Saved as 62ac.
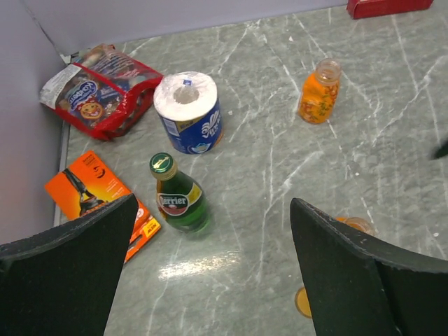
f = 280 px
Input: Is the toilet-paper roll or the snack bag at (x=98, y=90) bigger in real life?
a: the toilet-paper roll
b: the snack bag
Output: b
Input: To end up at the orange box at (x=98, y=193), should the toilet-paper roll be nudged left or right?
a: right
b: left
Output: b
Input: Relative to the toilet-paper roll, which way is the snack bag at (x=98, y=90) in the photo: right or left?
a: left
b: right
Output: a
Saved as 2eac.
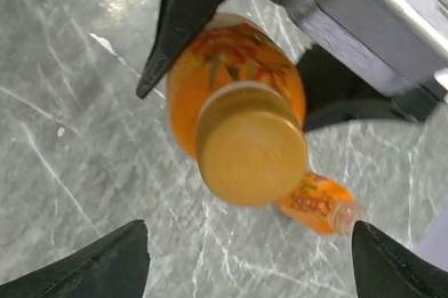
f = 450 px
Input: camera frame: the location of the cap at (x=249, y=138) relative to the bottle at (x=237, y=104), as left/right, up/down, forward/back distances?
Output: Right 5 mm, down 12 mm, back 4 mm.
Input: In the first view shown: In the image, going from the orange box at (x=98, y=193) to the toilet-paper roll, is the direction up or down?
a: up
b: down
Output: a
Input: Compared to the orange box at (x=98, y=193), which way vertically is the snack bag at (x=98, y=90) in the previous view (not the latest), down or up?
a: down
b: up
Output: b
